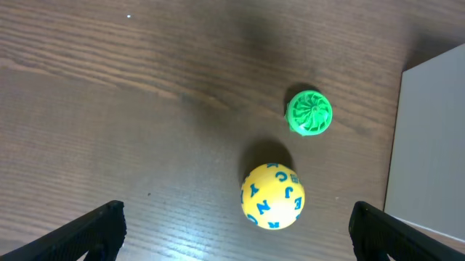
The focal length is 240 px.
The arm's lateral step to align the jaws with the green disc toy is 3.3 in to the right.
Centering the tool tip on the yellow ball calls for a sideways translation of 1.4 in to the right.
The z-distance from the camera to the yellow ball is 8.6 in.
In the pointing direction, the distance still to close between the jaws and the green disc toy is 6.9 in.
